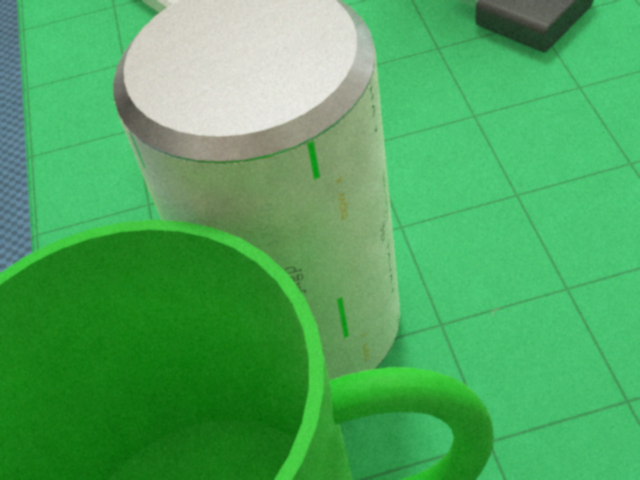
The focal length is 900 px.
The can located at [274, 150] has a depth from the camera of 20.4 centimeters.
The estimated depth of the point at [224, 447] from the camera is 28.6 centimeters.
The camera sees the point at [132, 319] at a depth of 24.3 centimeters.
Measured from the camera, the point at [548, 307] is 30.8 centimeters away.
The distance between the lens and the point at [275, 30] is 22.5 centimeters.
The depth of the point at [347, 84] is 21.1 centimeters.
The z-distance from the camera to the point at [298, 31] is 22.4 centimeters.
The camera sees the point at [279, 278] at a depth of 20.1 centimeters.
